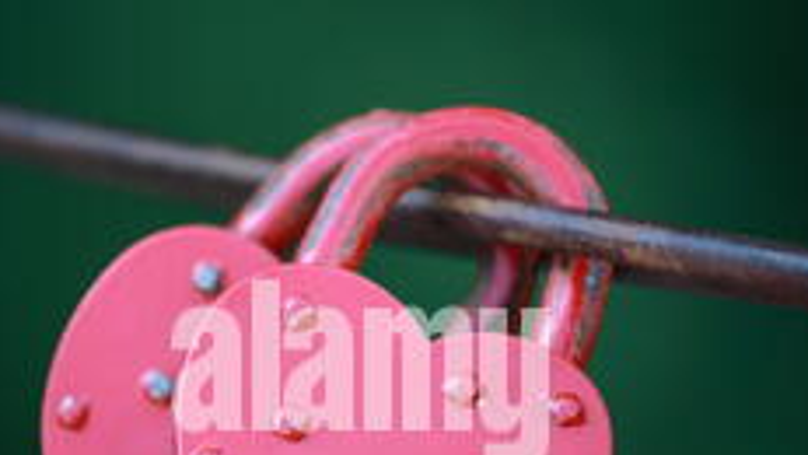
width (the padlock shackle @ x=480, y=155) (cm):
4.1
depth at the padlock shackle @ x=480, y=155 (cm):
34.7
